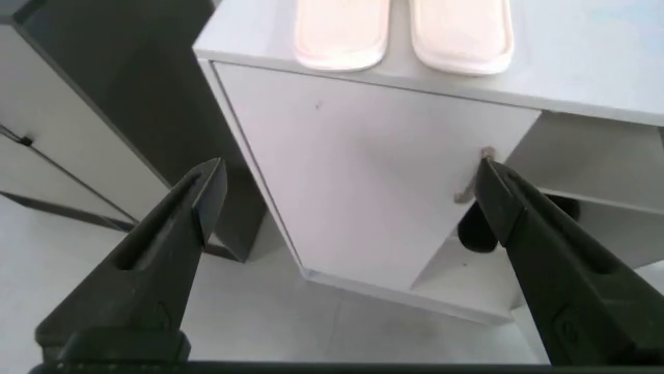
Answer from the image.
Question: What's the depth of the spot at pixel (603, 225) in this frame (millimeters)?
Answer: It's about 531 mm away.

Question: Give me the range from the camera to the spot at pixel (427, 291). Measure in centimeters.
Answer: Somewhere near 75.2 cm.

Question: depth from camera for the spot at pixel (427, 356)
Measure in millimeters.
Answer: Somewhere near 796 mm.

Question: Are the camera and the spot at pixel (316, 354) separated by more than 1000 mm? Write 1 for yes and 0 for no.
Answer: 0

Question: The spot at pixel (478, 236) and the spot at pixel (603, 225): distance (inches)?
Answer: The distance is about 7.3 in.

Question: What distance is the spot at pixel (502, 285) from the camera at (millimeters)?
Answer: 739 mm from the camera.

